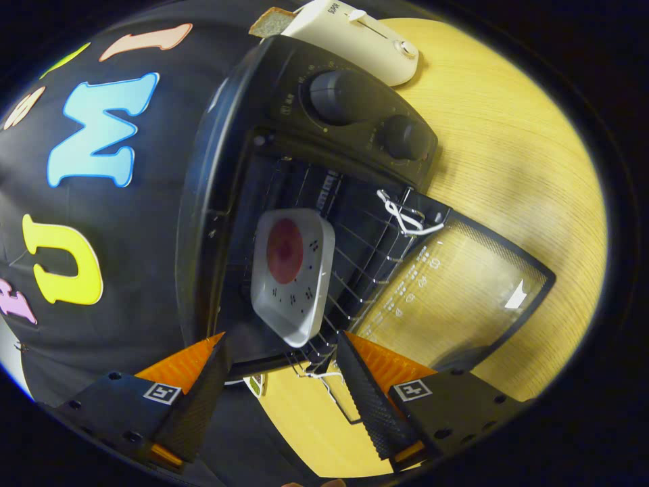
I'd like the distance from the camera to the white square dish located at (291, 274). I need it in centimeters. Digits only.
22.8
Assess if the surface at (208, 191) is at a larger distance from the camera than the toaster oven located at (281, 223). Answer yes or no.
No.
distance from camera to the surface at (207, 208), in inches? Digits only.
3.5
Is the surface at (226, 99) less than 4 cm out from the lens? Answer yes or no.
No.
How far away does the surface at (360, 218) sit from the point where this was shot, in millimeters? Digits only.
201
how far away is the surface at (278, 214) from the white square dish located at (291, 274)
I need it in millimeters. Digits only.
83
